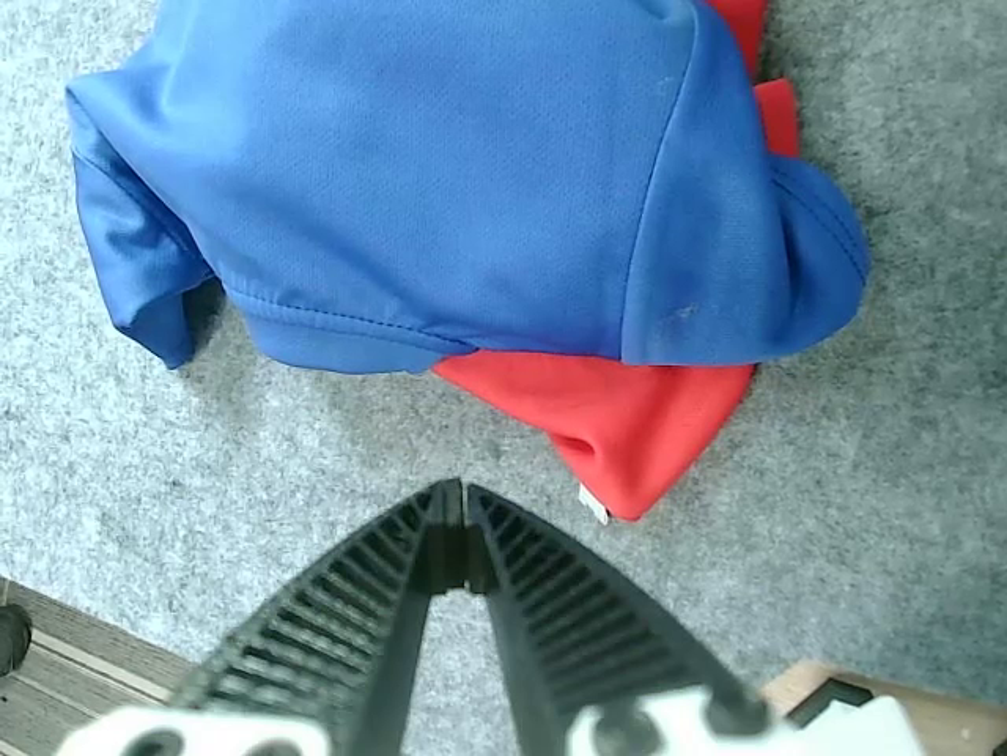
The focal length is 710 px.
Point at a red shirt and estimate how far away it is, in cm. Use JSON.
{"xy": [645, 416], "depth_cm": 23.6}
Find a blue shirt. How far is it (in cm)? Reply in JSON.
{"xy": [458, 175], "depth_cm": 19.8}
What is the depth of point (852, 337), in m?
0.237
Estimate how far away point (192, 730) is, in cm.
7.2
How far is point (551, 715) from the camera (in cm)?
7.8
